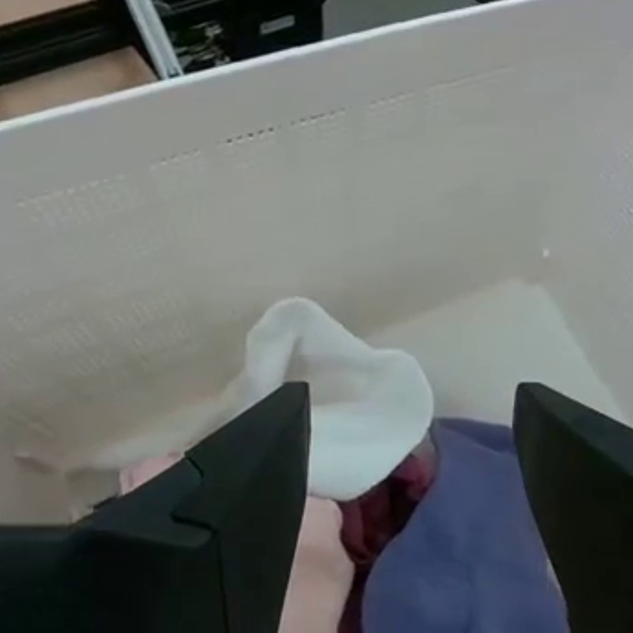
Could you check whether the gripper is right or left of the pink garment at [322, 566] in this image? right
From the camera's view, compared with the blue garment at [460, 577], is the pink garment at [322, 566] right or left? left
